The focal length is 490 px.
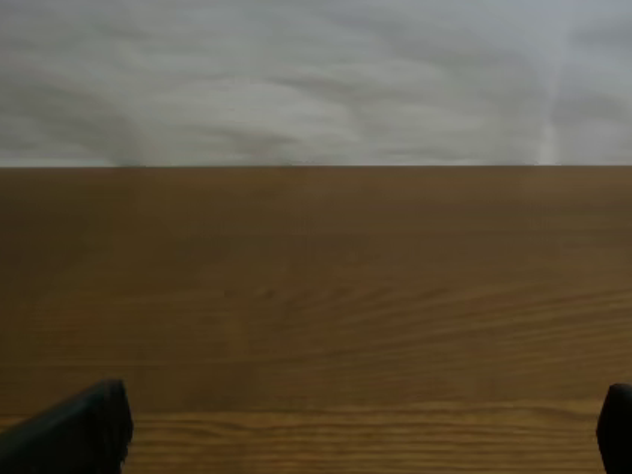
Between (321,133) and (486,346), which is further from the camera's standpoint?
(321,133)

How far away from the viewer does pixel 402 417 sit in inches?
11.80

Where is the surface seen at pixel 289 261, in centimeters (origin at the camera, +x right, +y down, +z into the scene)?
(-2.3, 2.2, 45.6)

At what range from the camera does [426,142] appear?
0.622m

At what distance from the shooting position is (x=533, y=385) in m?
0.314

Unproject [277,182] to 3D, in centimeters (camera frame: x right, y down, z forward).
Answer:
(-4.5, -6.6, 60.4)

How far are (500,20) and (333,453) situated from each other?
19.64 inches

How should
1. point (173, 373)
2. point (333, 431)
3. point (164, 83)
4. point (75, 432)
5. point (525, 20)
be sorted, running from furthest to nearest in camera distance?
point (164, 83) → point (525, 20) → point (173, 373) → point (333, 431) → point (75, 432)

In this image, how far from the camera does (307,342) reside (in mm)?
363

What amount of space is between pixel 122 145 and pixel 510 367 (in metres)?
0.540

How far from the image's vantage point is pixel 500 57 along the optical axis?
562 millimetres

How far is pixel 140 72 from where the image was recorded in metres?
0.598

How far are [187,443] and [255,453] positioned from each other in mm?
42

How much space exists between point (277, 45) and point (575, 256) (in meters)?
0.399

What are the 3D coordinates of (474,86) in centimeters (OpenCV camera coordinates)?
(19.6, -18.5, 58.2)

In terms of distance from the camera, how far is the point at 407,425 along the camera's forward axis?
0.295m

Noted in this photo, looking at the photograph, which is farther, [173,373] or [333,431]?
[173,373]

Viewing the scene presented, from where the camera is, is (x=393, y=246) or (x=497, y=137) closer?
(x=393, y=246)

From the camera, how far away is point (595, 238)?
0.466 metres

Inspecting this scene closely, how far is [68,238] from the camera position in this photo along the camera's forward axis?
0.504 meters

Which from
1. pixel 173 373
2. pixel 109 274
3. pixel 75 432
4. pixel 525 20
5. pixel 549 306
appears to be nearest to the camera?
pixel 75 432

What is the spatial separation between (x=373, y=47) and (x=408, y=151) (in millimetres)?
138

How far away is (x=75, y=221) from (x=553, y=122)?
57.3 centimetres
